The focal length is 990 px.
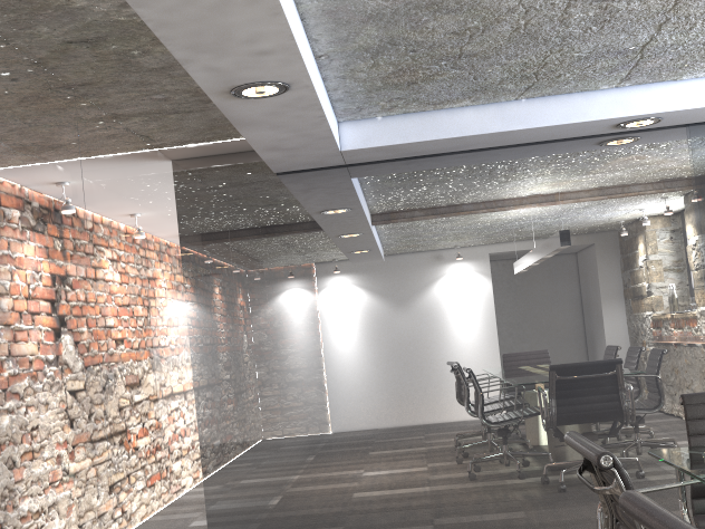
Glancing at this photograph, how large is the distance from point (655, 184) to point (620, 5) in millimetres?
1756

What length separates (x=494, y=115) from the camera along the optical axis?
15.2ft

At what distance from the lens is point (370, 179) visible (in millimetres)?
5063

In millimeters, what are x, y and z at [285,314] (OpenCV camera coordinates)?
(-346, 254, 5041)

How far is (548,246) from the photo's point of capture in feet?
16.3

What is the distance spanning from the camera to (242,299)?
5.06 metres

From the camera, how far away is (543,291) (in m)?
4.97

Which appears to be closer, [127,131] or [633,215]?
[127,131]

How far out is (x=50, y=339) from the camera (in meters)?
3.12

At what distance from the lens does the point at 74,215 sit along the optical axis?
3.49 meters

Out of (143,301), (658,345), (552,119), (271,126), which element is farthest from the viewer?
(658,345)

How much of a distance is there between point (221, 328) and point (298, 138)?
4.06 ft

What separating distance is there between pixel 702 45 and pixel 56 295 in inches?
105

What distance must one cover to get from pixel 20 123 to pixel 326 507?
267 centimetres

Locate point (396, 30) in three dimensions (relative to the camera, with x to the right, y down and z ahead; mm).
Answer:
(147, -788, 3395)

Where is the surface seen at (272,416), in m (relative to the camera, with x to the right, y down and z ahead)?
(-0.41, 0.78, 5.01)

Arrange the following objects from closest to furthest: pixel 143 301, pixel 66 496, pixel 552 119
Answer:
pixel 66 496, pixel 143 301, pixel 552 119

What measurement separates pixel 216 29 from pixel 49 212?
931 mm

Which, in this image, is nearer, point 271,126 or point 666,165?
point 271,126

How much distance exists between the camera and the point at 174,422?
4562 millimetres

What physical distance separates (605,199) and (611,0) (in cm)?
177

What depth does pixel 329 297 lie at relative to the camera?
5.03m

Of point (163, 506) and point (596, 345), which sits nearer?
point (163, 506)
